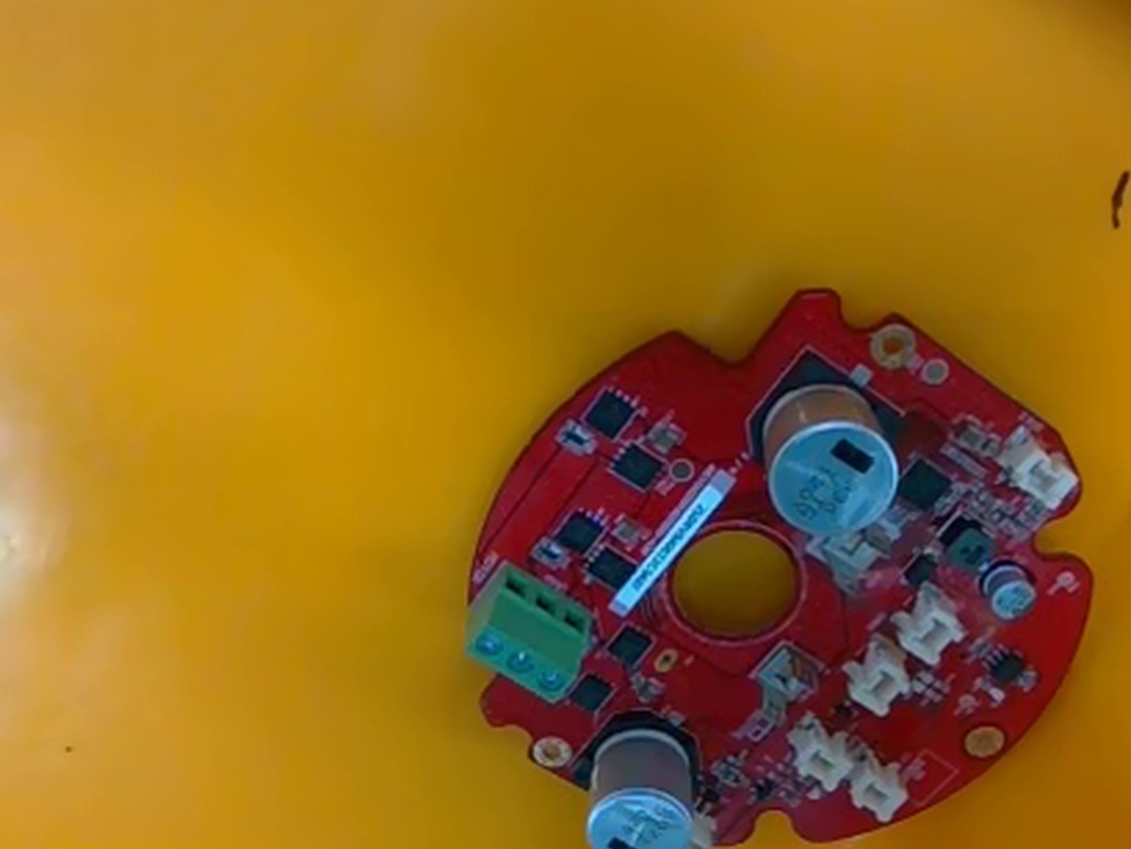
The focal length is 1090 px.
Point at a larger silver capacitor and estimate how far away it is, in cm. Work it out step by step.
Pixel: (828, 463)
Edges: (810, 387), (846, 532)
Apparent size = √((846 − 810)² + (532 − 387)²) = 149 px
Actual size ≈ 2.0 cm
Depth = focal length × actual size / apparent size = 1090 × 2.0 / 149 = 14.6 cm
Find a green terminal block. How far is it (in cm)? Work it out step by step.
Pixel: (540, 640)
Edges: (477, 601), (582, 664)
Apparent size = √((582 − 477)² + (664 − 601)²) = 122 px
Actual size ≈ 1.7 cm
Depth = focal length × actual size / apparent size = 1090 × 1.7 / 122 = 15.2 cm
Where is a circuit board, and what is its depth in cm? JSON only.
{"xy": [900, 651], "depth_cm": 16.4}
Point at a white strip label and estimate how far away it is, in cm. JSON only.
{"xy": [712, 493], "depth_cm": 15.5}
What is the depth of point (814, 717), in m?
0.171
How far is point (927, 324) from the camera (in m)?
0.153
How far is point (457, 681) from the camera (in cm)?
17.6
